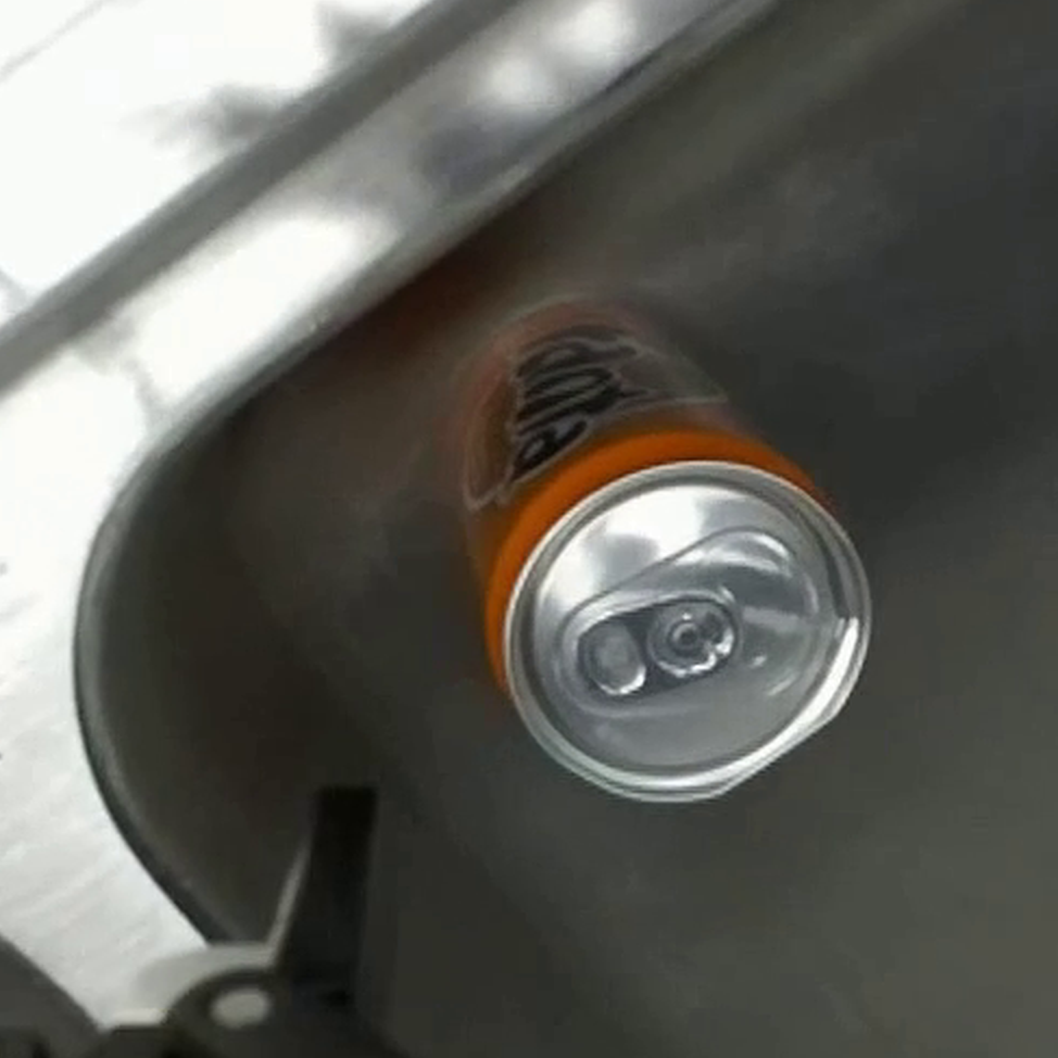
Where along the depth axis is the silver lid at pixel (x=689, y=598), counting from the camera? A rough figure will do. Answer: Around 9 in.
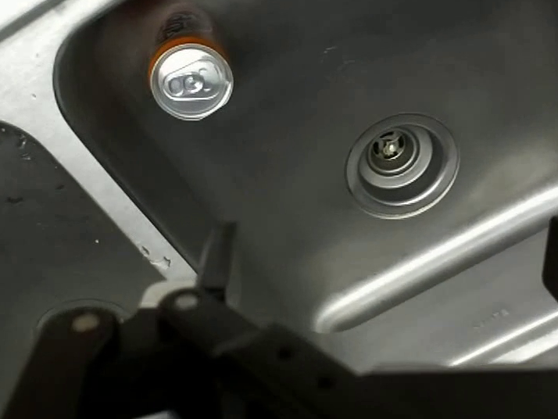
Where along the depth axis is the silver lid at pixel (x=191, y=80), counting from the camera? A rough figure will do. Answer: Around 15 in.
